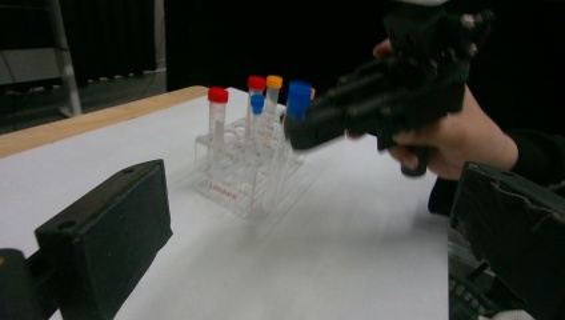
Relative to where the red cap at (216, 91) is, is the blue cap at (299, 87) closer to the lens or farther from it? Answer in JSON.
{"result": "closer"}
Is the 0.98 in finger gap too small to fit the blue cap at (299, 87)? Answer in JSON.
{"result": false}
